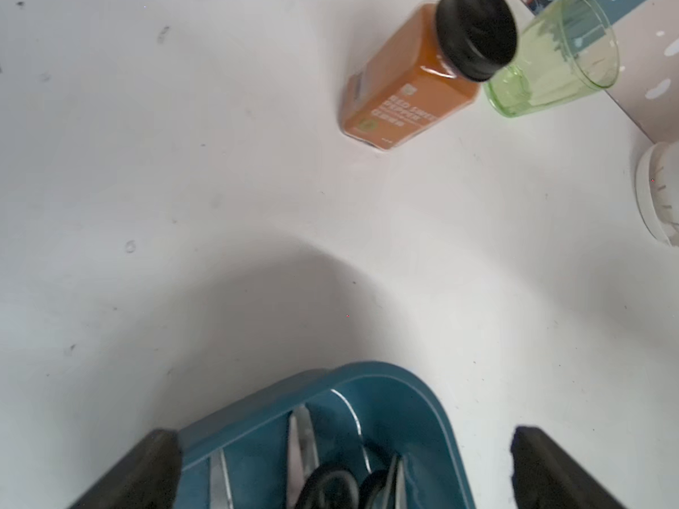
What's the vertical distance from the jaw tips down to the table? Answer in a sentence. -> The drop is 124 millimetres.
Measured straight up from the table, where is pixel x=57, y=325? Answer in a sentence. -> Its height is 0 millimetres.
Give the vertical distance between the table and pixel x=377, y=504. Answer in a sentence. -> Its height is 29 millimetres.
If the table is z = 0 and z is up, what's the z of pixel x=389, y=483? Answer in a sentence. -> Its height is 32 millimetres.
